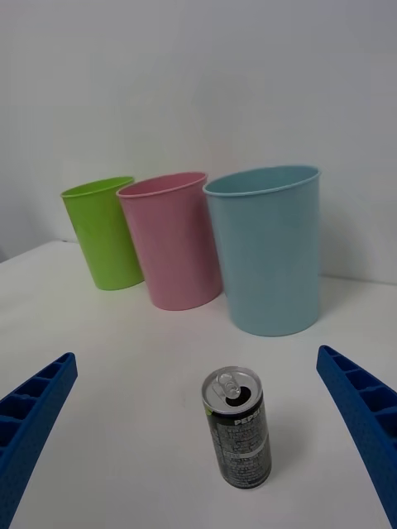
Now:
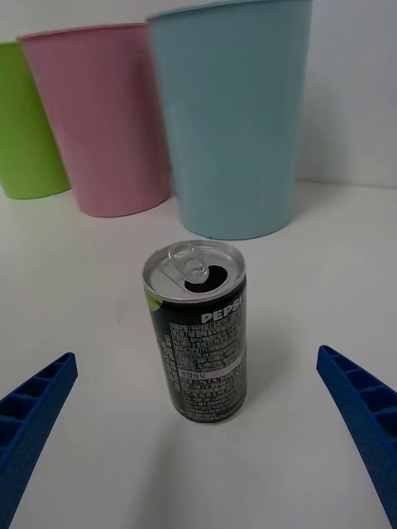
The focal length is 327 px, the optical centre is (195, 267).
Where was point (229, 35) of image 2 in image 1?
[258, 209]
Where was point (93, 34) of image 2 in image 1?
[166, 193]
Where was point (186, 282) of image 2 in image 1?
[226, 397]
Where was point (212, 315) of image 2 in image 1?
[240, 421]
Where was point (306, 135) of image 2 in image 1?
[332, 242]
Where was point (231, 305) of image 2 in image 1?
[252, 414]
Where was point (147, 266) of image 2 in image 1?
[204, 385]
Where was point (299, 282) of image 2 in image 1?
[319, 378]
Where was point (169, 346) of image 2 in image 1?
[216, 436]
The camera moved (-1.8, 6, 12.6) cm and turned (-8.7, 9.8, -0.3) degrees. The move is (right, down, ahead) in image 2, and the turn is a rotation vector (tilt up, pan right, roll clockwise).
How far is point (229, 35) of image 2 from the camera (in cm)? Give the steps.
Match in image 1: (258, 209)
Lens distortion: too large to triangulate
Estimated depth ~ 26.4 cm
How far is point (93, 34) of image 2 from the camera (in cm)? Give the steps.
Match in image 1: (166, 193)
Lens distortion: too large to triangulate
Estimated depth ~ 34.3 cm
